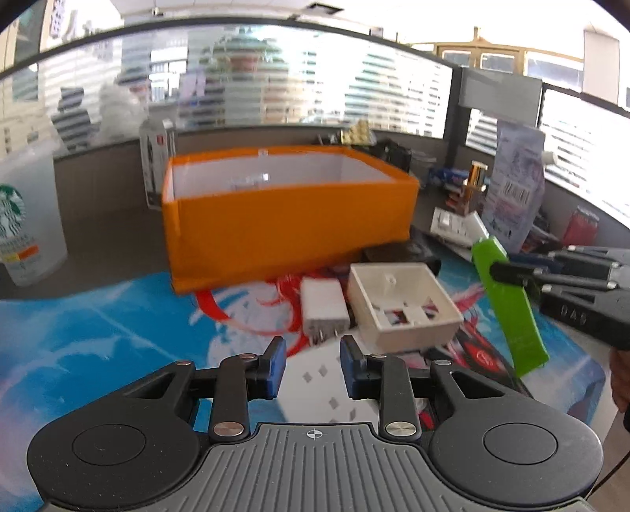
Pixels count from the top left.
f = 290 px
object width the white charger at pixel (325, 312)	3.9 cm
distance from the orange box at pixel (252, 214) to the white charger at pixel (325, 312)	10.8 cm
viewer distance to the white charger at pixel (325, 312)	24.7 cm
